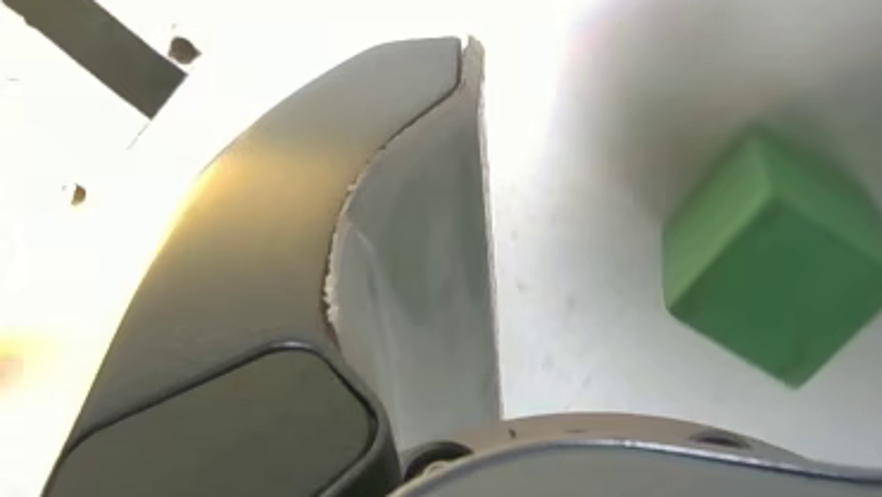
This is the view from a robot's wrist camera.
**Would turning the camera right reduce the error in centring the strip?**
No

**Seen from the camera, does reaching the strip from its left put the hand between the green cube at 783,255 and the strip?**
No

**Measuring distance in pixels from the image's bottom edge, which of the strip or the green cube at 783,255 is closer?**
The green cube

